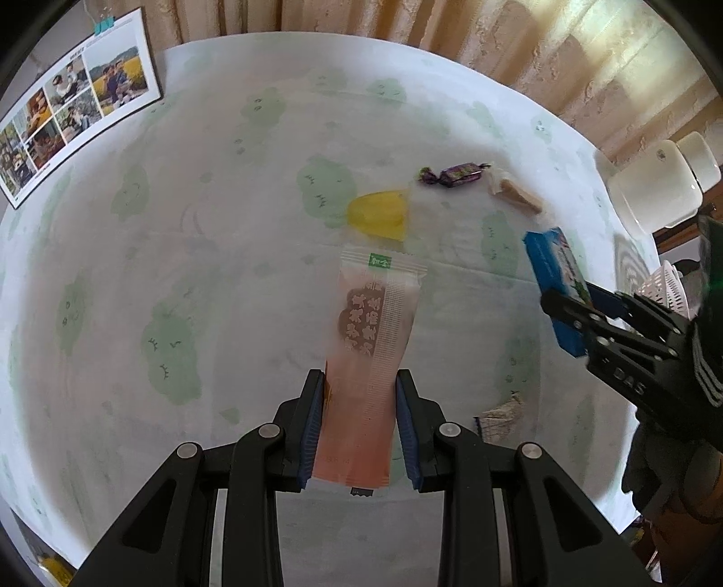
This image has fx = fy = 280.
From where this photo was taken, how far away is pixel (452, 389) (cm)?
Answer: ~18.1 cm
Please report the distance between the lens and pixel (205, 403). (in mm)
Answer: ~150 mm
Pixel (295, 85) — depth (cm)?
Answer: ~22.0 cm
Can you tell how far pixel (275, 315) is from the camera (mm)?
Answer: ~171 mm
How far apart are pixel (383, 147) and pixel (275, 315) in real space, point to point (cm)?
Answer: ~17.0 cm
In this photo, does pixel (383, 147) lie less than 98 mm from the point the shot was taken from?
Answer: No
